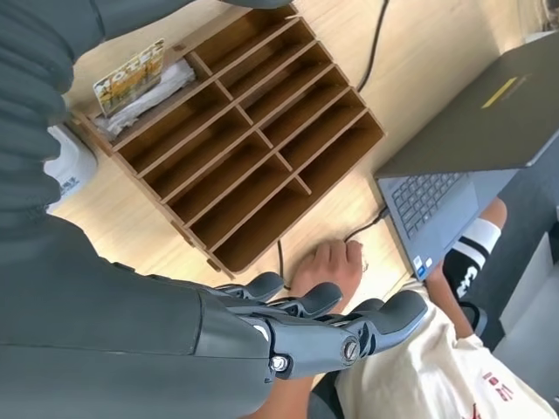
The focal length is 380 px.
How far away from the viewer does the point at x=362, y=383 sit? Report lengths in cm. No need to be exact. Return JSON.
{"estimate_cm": 76}

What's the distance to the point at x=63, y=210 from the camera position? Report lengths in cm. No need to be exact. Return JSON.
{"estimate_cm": 36}

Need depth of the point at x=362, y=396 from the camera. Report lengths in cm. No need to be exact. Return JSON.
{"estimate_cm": 74}

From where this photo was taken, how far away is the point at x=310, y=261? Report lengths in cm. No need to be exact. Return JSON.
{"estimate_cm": 54}

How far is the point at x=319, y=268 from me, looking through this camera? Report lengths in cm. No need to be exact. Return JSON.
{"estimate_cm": 52}

